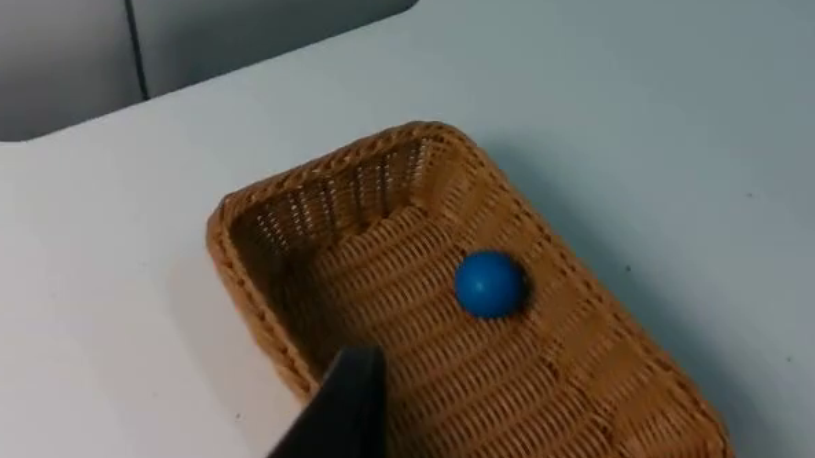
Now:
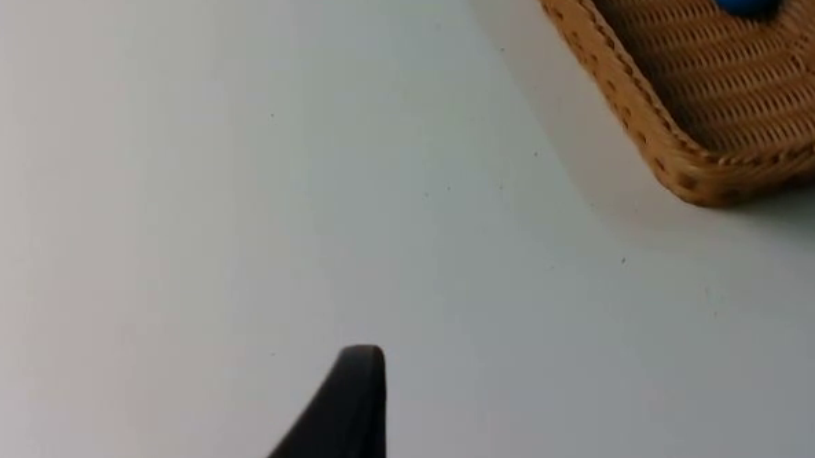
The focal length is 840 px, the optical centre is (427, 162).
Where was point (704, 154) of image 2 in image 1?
out of view
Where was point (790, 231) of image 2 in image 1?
out of view
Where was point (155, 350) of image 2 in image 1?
out of view
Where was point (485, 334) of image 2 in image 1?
out of view
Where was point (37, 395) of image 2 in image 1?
out of view
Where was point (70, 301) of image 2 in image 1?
out of view
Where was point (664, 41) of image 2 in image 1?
[416, 371]
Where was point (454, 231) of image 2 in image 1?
out of view
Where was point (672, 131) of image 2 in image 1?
out of view
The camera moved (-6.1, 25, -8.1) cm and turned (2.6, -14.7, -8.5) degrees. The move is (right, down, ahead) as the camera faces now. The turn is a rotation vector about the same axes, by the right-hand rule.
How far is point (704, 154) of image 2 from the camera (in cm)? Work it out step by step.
Match in image 1: out of view, so can't triangulate
Depth by eye ≈ 46.0 cm
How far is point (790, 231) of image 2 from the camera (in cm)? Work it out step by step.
Match in image 1: out of view, so can't triangulate
Depth by eye ≈ 49.8 cm
